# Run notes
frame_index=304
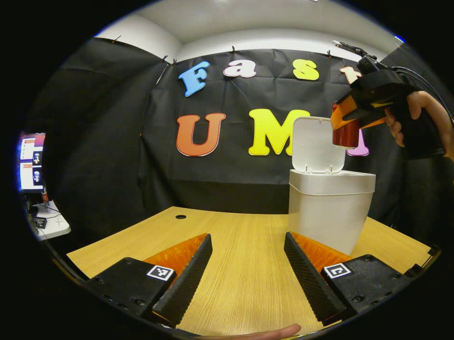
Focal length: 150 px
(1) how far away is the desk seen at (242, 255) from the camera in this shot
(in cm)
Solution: 33.9
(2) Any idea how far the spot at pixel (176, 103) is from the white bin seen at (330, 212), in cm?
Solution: 94.0
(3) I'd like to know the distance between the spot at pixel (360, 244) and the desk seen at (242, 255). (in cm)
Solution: 38.1
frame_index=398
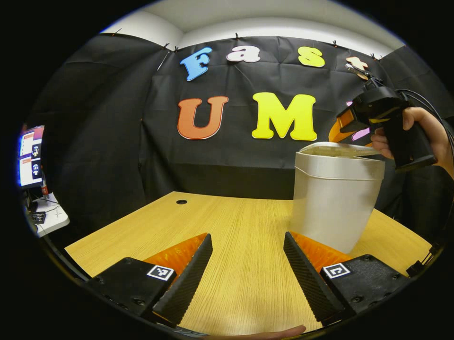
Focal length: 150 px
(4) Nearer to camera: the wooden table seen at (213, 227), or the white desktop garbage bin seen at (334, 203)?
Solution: white desktop garbage bin
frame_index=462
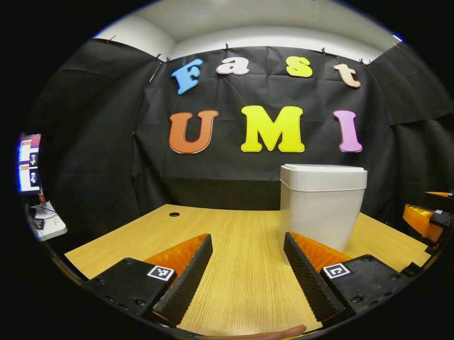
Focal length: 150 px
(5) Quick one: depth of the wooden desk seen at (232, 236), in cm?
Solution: 43.5
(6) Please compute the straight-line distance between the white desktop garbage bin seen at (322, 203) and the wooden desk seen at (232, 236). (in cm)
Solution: 31.2
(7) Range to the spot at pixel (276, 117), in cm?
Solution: 70.6
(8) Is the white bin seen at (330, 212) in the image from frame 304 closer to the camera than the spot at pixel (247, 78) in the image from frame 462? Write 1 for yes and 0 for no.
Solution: 1
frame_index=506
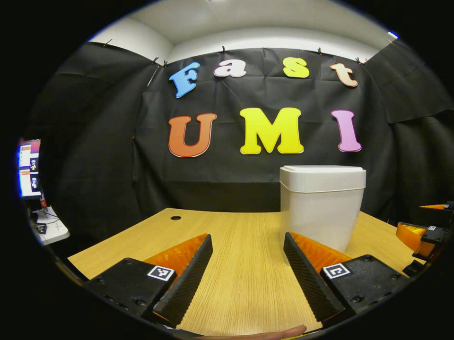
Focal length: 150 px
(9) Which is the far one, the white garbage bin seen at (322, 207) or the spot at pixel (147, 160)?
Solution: spot at pixel (147, 160)
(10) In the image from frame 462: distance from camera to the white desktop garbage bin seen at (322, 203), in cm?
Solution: 22.7
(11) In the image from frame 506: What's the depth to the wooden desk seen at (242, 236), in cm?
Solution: 45.0
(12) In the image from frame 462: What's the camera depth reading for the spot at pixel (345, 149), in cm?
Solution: 60.4
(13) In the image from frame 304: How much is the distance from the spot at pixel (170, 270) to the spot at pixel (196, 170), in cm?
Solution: 69.2
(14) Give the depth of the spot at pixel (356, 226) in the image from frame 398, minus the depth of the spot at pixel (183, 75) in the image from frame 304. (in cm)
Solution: -58.9
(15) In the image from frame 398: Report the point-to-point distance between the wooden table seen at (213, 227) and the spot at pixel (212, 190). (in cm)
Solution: 32.8
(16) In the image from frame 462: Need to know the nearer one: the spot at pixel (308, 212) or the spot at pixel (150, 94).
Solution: spot at pixel (308, 212)
